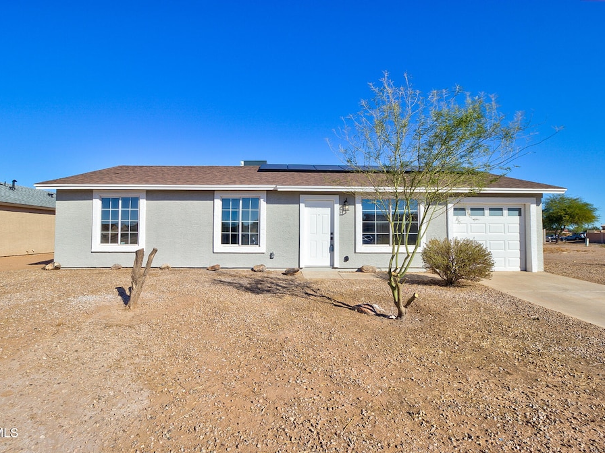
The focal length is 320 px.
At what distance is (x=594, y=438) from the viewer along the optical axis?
251cm

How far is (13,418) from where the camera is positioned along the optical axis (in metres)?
2.49

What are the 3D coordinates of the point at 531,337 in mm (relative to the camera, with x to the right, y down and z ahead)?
(3247, 1584, 4672)

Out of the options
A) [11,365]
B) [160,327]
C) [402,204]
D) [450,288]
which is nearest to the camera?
[11,365]

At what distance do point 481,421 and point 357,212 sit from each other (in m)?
8.03

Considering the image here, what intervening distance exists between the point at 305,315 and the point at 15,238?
55.9ft

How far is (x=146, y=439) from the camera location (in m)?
2.31

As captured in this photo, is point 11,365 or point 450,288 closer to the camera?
point 11,365

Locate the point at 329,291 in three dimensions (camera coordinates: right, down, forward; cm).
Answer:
(61, 149, 727)

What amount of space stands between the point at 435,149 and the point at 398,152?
57 centimetres

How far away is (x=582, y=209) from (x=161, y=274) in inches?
1810

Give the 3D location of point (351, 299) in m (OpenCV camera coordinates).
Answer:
(0.99, 1.50, 6.55)

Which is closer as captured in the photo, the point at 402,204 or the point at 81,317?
the point at 81,317

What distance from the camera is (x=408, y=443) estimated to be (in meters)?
2.38

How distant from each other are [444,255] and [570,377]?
4843 mm

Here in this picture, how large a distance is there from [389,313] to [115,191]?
30.2 feet

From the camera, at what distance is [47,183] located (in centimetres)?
967

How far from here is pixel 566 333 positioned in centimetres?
485

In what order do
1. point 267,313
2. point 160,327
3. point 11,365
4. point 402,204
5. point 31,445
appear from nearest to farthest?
point 31,445, point 11,365, point 160,327, point 267,313, point 402,204

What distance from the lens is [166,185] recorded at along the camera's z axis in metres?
9.95

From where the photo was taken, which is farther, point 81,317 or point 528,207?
point 528,207

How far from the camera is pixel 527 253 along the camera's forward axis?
35.5ft

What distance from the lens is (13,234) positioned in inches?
583
